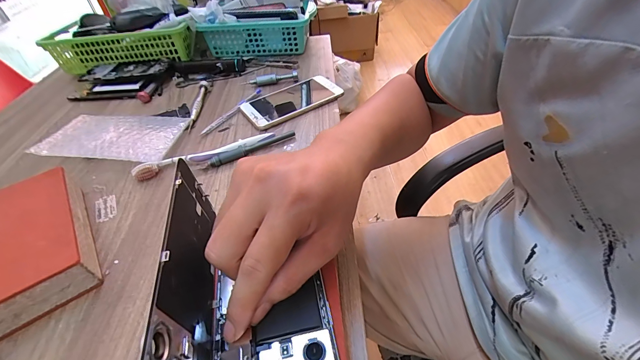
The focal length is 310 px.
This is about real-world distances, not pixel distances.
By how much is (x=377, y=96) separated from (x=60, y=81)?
2.104ft

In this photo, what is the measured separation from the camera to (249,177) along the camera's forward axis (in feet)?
0.636

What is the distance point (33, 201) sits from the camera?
31.3cm

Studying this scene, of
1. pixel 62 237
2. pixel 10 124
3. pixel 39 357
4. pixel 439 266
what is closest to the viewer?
pixel 39 357

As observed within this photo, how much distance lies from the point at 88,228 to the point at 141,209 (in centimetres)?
5.2

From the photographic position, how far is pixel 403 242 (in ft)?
1.529

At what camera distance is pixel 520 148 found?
0.938 feet

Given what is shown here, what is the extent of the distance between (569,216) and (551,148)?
63 mm

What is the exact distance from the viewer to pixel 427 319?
0.414m

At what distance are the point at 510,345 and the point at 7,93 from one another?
1.522 meters

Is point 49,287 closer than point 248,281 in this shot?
No

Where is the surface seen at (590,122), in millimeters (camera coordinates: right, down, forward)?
(191, -40, 216)

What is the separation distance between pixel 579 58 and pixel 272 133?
0.324m

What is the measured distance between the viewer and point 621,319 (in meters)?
0.217

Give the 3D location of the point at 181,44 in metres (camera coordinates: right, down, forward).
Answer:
(-0.271, -0.263, 0.595)

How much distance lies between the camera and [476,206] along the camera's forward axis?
0.487m

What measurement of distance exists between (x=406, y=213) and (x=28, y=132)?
0.644 m

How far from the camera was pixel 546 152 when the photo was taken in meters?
0.254

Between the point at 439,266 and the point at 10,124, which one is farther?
the point at 10,124

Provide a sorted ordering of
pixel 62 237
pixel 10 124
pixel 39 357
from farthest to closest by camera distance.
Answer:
pixel 10 124 > pixel 62 237 > pixel 39 357

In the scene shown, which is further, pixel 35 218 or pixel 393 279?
pixel 393 279

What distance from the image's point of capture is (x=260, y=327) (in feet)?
0.666

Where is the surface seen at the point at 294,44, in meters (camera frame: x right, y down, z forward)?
(-0.049, -0.264, 0.594)
